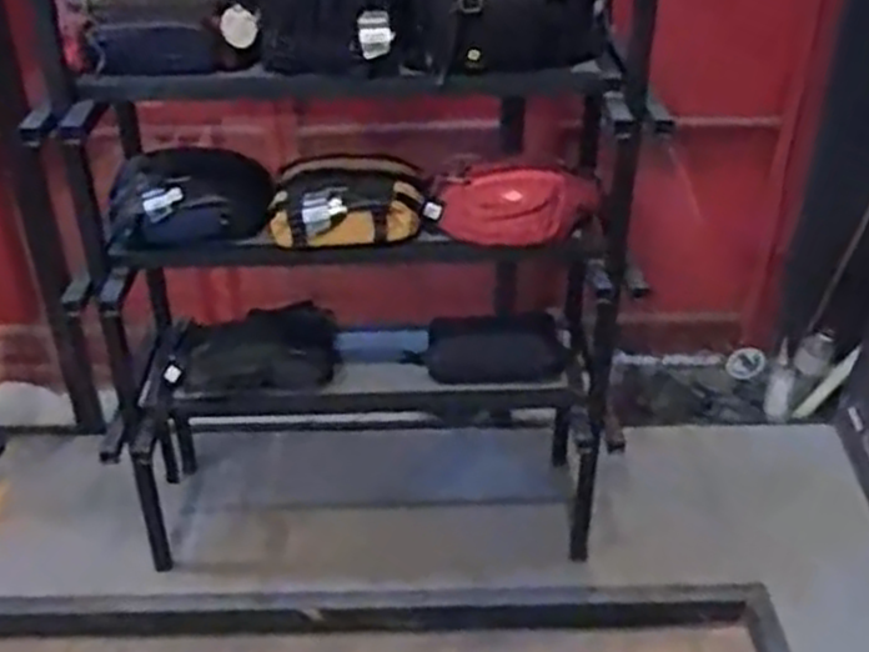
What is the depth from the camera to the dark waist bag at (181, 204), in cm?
155.3
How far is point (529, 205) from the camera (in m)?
1.528
